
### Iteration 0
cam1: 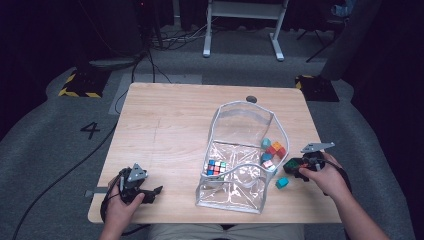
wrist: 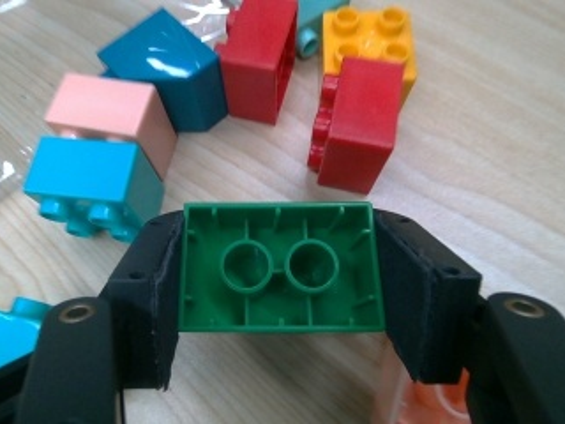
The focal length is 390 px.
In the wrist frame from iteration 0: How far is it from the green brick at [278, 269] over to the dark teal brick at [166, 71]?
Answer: 0.078 m

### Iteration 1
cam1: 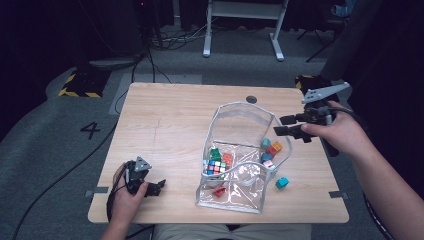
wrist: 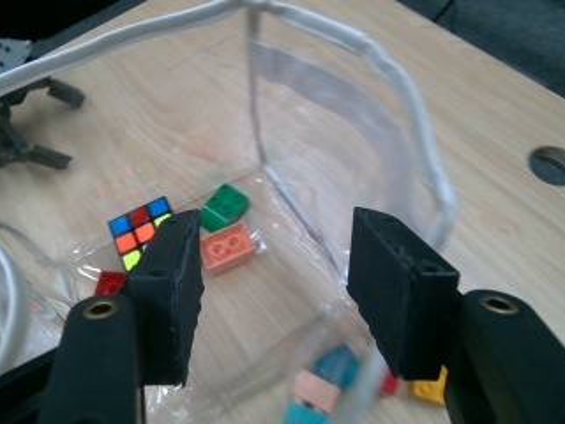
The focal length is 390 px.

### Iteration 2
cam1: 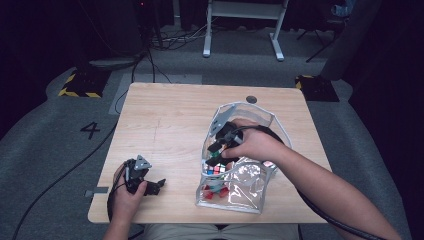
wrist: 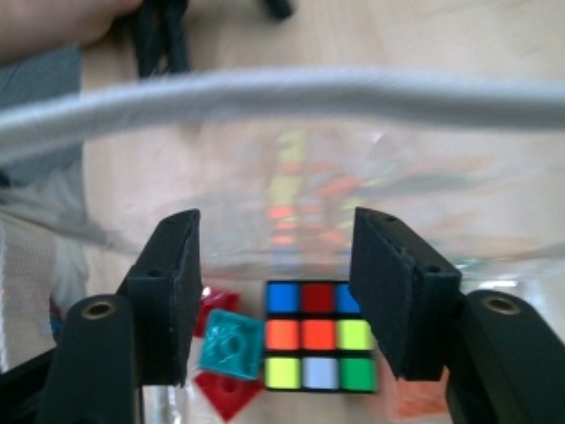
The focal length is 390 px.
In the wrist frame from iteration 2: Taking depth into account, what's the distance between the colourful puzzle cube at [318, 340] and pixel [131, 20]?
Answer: 0.234 m
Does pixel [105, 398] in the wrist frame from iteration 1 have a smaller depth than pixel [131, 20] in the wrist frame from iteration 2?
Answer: Yes
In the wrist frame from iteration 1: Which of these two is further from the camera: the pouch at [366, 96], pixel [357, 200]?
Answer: Pixel [357, 200]
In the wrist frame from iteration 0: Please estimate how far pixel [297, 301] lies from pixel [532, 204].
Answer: 0.103 m
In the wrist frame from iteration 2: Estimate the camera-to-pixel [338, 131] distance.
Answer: 0.291 m
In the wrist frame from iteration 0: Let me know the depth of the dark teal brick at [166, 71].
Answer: 0.120 m
